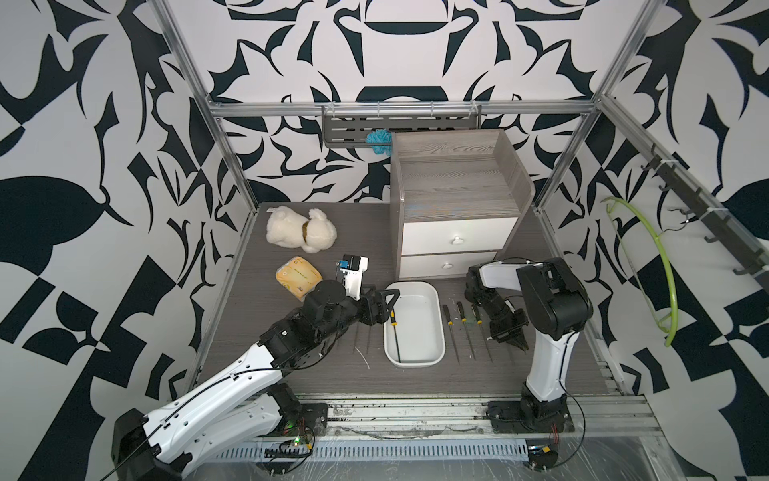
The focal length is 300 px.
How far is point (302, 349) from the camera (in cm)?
51.4
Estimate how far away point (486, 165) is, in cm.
89.3
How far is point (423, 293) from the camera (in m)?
0.936
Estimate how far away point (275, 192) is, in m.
1.218
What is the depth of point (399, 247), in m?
0.840
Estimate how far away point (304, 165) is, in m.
1.134
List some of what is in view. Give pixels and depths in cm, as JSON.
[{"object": "green hoop hanger", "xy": [612, 201], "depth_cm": 85.5}, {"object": "grey hook rail", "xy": [707, 207], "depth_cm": 60.4}, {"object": "white plush dog toy", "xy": [286, 228], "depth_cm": 99.9}, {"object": "teal cloth ball", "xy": [381, 140], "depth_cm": 92.1}]
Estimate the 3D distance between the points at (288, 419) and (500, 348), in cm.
58.5
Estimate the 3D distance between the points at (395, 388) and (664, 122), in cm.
94.4
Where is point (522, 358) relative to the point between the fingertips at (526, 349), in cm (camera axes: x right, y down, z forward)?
0.0, 3.3, 2.3
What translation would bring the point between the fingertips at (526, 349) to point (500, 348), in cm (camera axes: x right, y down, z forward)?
-5.7, 1.1, 3.8
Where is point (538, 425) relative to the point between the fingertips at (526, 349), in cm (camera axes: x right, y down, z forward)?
-3.9, 11.9, -14.4
